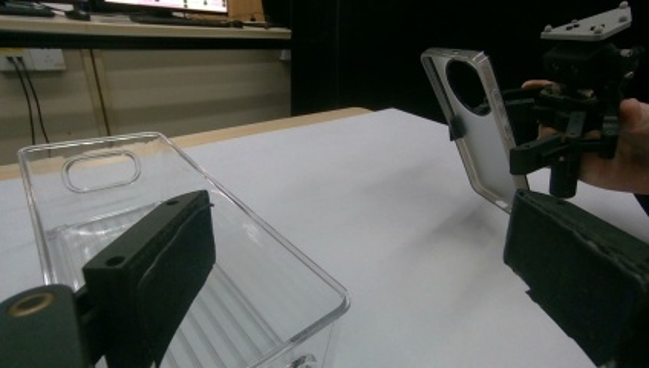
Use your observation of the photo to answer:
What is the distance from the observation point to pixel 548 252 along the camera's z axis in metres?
0.080

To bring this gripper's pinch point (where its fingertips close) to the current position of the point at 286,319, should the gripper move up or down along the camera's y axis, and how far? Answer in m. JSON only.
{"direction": "down", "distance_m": 0.076}

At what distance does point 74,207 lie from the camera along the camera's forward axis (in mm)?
282

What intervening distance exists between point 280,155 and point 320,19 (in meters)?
1.267

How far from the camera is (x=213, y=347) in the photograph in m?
0.198

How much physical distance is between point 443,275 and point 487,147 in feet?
0.398

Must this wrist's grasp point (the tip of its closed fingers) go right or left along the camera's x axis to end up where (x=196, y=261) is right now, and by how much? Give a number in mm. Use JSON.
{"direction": "left", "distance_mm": 43}

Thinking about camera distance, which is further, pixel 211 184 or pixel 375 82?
pixel 375 82

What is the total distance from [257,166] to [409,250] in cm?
22.5

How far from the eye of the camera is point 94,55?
4.150 feet

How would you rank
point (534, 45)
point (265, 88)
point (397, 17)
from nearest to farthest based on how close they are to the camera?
point (534, 45)
point (397, 17)
point (265, 88)

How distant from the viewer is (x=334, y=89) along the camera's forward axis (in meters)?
1.677

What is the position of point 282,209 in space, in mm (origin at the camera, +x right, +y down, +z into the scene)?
(-44, 26, 344)

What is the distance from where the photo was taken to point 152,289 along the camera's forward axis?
66mm

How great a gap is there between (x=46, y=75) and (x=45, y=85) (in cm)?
3.3

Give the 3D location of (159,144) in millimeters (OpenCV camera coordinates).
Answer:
(-150, -36, 300)

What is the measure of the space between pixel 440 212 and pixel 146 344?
0.344 metres

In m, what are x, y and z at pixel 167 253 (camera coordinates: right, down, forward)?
(-0.034, 0.015, 0.072)

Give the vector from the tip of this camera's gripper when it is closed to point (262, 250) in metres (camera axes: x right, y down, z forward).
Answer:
(-0.047, 0.032, 0.086)

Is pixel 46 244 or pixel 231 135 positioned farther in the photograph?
pixel 231 135

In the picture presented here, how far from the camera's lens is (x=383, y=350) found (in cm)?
20.7

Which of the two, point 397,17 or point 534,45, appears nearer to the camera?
point 534,45

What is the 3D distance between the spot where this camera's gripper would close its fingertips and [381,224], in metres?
0.230

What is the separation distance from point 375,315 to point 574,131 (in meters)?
0.208

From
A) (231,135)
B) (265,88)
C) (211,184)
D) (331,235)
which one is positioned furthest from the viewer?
(265,88)

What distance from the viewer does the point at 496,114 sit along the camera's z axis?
0.236m

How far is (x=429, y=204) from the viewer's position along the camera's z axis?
1.252 ft
